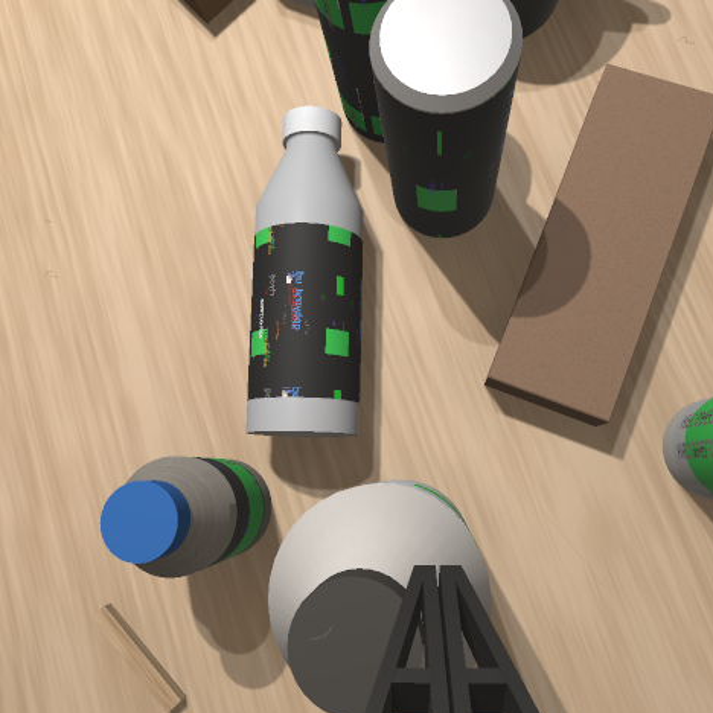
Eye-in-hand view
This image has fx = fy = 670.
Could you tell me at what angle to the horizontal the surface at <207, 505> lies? 59 degrees
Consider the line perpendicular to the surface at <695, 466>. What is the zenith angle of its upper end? 90 degrees
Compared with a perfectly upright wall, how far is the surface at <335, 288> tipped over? 49 degrees
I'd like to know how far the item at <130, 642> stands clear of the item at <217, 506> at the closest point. 5.1 centimetres
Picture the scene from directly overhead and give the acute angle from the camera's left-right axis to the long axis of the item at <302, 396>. 89 degrees
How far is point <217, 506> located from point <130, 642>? 11.8 centimetres
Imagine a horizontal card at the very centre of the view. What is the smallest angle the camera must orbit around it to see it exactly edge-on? 78 degrees
